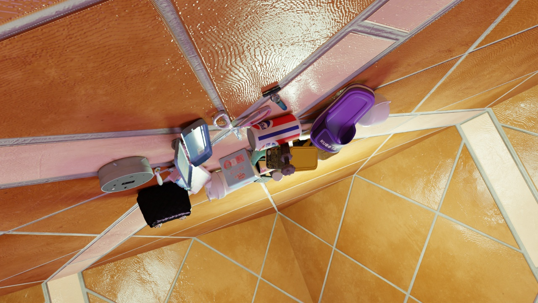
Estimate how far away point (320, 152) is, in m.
1.29
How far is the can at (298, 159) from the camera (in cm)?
115.4
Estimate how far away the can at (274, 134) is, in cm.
101.3
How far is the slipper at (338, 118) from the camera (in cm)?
106.2
